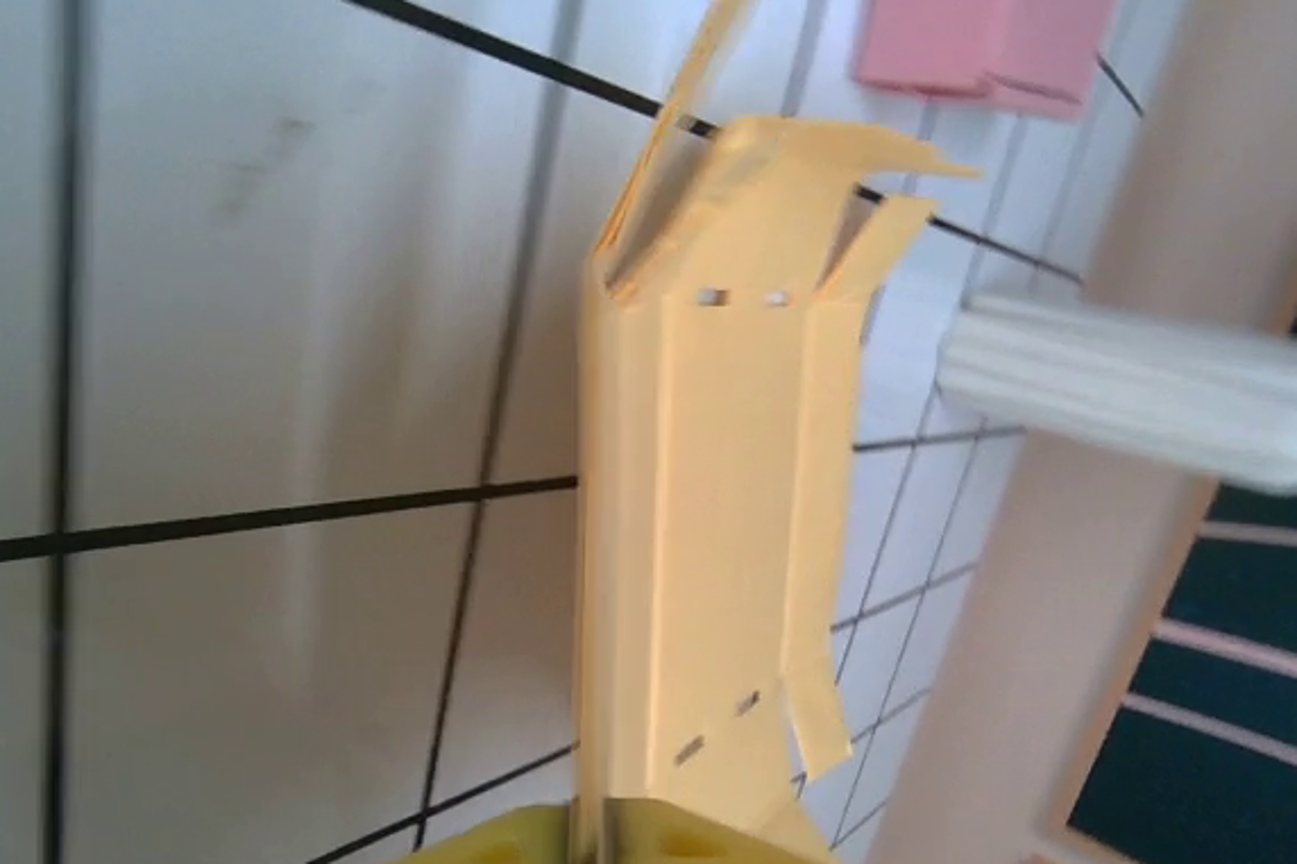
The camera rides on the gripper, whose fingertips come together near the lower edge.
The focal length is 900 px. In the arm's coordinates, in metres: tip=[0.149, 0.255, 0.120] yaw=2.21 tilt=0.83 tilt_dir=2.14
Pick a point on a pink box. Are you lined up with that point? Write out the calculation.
Pink box: pixel (987, 32)
Going straight down, the gripper lands at: (124, 512)
Gap right in the picture ≈ 0.251 m
Gap up in the picture ≈ 0.068 m
Picture right, in the arm's axes = (cos(yaw), sin(yaw)) = (cos(2.21), sin(2.21)) = (-0.597, 0.803)
Picture up, in the arm's axes = (-sin(yaw), cos(yaw)) = (-0.803, -0.597)
Move = gap right × picture right + gap up × picture up = 0.251 × (-0.597, 0.803) + 0.068 × (-0.803, -0.597) = (-0.204, 0.161) m
Goal = tip + move = (0.149, 0.255) + (-0.204, 0.161) = (-0.055, 0.416) m
Distance to move = √((-0.204)² + 0.161²) = 0.260 m
Lined up (within 0.02 m)? 0.260 ≥ 0.02, so no
